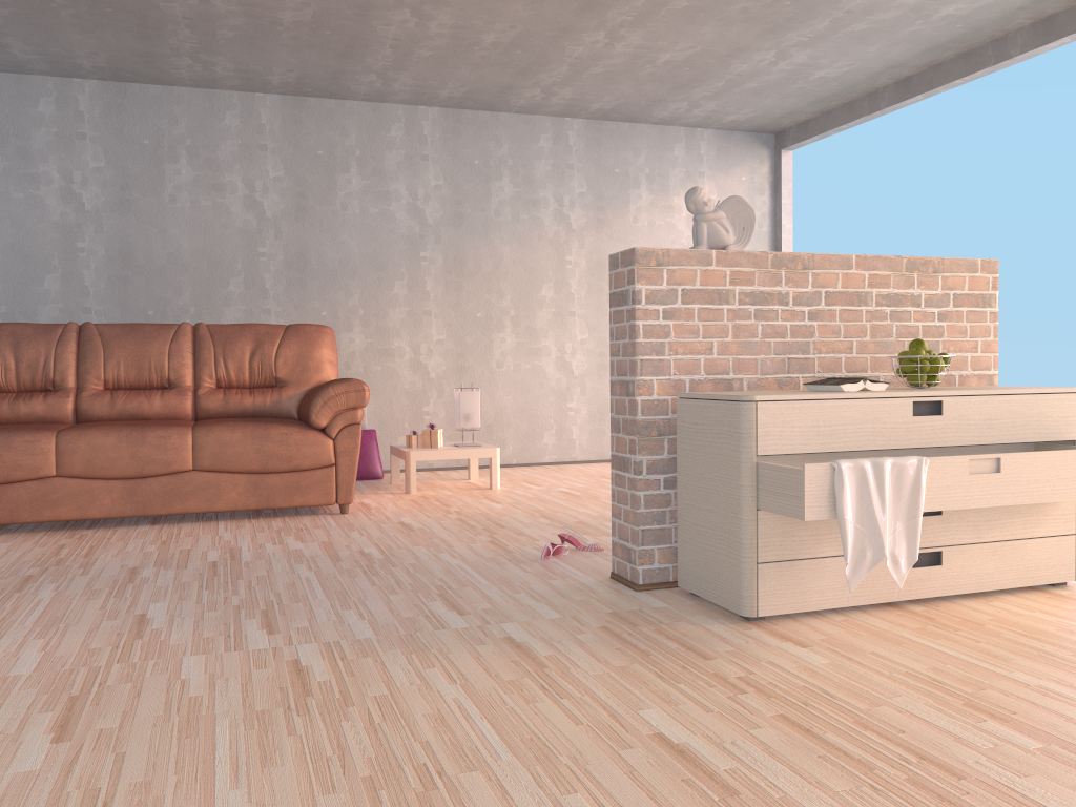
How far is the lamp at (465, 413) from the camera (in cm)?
553.2
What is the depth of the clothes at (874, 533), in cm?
237.0
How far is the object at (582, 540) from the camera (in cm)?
355.8
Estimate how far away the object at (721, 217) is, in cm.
303.3
